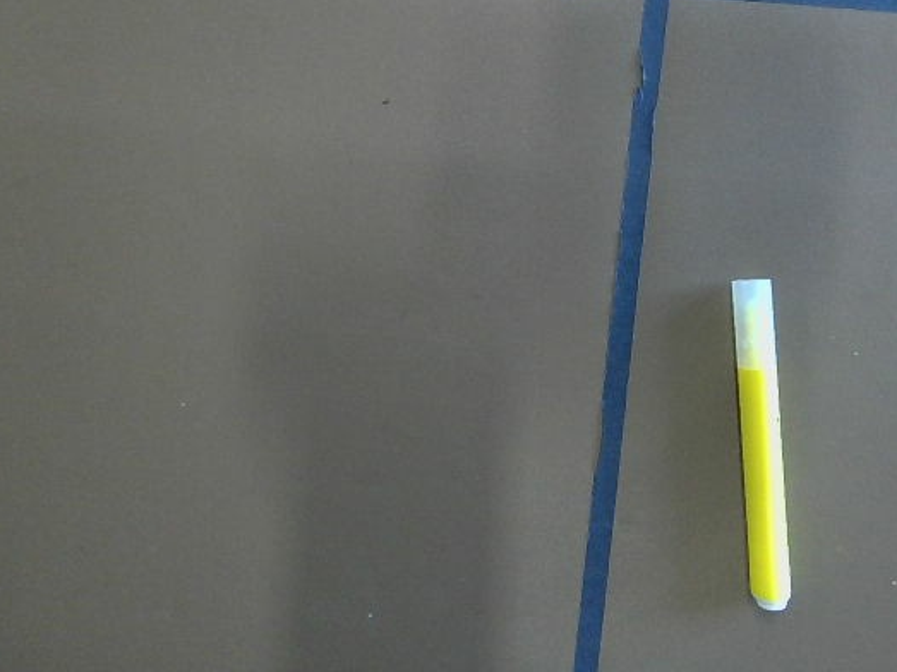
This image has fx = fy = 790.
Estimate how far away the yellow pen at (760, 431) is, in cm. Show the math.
Physical size: about 13.4 cm
Edge pixels: (751, 281), (771, 609)
Apparent size = sqrt((771 - 751)^2 + (609 - 281)^2) = 329 px
Distance = focal length * physical size / apparent size = 790 * 13.4 / 329 = 32.2 cm
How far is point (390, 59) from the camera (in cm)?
33.8
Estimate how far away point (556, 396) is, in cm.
33.4
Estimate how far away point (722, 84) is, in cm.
32.9
